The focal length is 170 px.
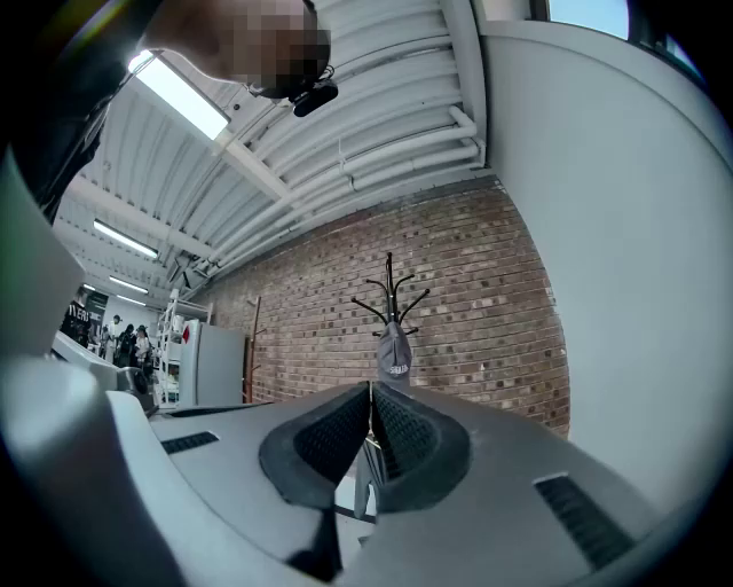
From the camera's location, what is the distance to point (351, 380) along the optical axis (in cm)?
108.6

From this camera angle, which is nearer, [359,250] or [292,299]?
[359,250]

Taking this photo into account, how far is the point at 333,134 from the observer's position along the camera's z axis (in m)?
1.12

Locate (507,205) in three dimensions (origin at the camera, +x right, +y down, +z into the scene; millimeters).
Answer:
(1032, -654, 990)

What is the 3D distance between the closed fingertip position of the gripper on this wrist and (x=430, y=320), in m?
0.98

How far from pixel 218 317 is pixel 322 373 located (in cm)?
221.9

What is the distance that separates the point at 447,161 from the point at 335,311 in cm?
140.6

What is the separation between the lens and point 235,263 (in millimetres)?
2222

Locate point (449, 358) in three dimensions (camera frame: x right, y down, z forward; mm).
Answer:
(463, 367, 901)

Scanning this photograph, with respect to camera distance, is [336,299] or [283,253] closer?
[336,299]

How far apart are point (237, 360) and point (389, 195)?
87.41 inches

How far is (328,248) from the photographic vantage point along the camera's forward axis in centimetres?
154.1

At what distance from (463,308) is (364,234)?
962 millimetres

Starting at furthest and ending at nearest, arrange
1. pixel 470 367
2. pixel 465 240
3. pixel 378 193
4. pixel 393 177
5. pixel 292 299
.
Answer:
pixel 292 299 → pixel 378 193 → pixel 393 177 → pixel 465 240 → pixel 470 367

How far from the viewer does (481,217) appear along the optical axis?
1054 millimetres

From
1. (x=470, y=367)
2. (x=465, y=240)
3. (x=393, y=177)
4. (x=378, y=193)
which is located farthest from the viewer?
(x=378, y=193)

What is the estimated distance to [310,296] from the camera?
1.45 metres

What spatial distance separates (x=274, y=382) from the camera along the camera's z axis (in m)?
1.35

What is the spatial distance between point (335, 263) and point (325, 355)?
0.76 meters

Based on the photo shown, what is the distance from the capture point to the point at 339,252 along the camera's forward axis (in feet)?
4.81

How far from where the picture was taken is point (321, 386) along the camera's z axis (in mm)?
1157

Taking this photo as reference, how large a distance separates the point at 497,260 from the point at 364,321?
96.5cm

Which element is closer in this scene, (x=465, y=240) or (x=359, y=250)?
(x=465, y=240)

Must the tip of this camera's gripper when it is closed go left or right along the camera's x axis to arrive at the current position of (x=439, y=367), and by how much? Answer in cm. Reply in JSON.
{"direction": "right", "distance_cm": 41.3}

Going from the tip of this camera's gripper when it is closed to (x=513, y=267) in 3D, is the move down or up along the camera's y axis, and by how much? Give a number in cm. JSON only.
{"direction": "up", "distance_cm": 21.7}

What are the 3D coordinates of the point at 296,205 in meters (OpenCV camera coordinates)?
(-0.712, -0.870, 1.520)

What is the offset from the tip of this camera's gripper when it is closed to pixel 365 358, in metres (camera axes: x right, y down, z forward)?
(-0.009, 0.369, 0.987)
